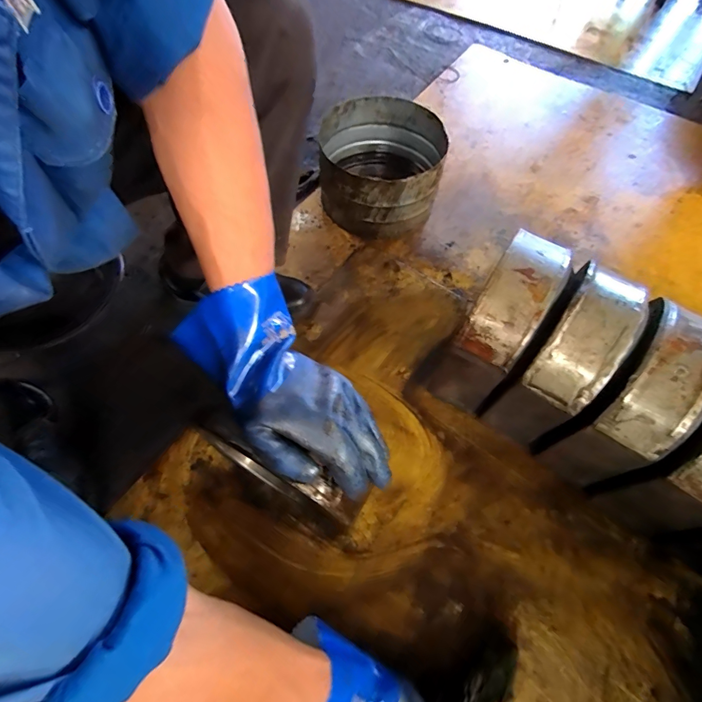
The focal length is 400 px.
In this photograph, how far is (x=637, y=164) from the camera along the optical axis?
3.257ft

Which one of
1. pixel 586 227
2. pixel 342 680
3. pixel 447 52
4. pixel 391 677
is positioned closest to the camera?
pixel 342 680

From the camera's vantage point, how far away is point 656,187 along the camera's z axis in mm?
947

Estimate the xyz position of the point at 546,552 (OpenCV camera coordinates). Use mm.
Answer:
(282, 291, 566)

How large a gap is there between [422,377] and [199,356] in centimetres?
41.6

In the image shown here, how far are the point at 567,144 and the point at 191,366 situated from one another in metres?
1.060

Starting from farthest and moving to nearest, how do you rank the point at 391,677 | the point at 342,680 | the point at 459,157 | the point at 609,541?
the point at 459,157 → the point at 609,541 → the point at 391,677 → the point at 342,680

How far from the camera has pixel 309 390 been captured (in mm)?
362

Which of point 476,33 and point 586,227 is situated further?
point 476,33

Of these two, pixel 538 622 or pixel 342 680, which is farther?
pixel 538 622

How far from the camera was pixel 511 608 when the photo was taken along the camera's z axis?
0.531m

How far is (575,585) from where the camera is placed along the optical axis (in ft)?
1.792

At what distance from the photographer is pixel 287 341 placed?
0.379m

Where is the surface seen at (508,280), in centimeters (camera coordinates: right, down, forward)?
(19.7, -8.8, 49.3)

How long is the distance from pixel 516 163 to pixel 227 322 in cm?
93.8

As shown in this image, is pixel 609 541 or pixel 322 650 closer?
pixel 322 650

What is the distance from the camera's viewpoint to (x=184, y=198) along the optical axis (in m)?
0.315

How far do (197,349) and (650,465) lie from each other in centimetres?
53.1

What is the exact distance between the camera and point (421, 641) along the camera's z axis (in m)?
0.503

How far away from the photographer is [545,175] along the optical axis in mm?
967

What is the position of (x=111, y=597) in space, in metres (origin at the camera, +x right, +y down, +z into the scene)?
(-0.130, 0.134, 0.215)

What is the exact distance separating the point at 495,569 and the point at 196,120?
63.0cm

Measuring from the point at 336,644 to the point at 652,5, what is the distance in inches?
86.65
